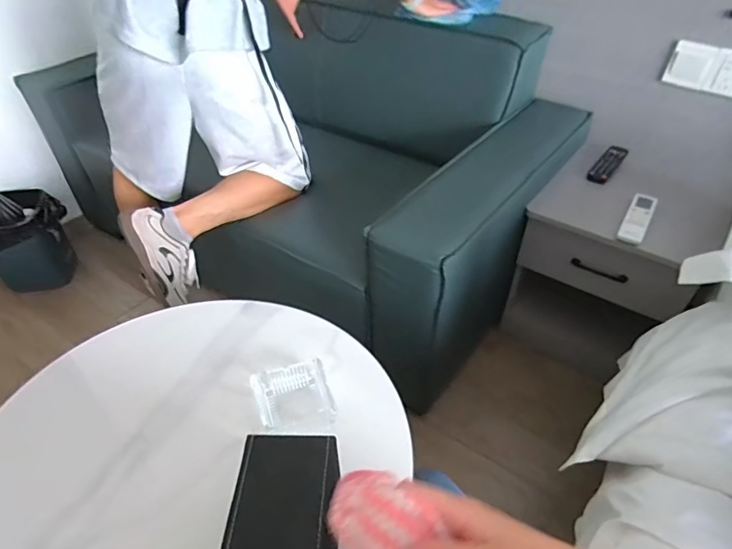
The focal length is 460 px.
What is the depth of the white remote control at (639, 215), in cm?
99.9
